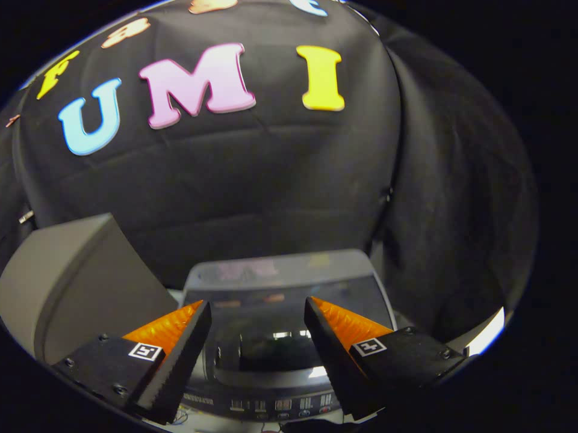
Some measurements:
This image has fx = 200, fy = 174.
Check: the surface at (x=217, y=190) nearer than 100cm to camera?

yes

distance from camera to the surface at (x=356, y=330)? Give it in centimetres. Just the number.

9.4

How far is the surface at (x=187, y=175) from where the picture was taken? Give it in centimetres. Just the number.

58.0

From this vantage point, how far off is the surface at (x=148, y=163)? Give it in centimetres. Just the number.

51.3

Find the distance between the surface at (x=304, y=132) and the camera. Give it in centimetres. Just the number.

60.7

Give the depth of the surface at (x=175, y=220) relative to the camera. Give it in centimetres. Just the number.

64.5

